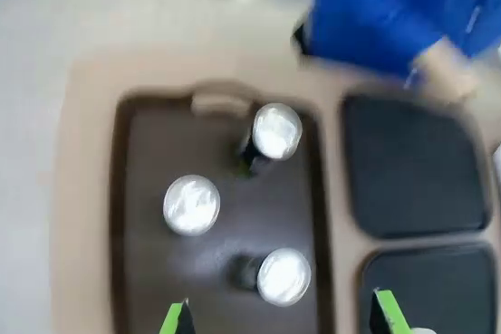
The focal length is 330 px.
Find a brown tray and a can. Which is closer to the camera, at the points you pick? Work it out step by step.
Brown tray: at (170, 137), depth ≈ 42.2 cm
Can: at (192, 197), depth ≈ 30.2 cm
Comparison: 30.2 < 42.2
Closer to the camera: can
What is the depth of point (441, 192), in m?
0.533
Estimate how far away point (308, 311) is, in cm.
43.3
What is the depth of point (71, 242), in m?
0.369
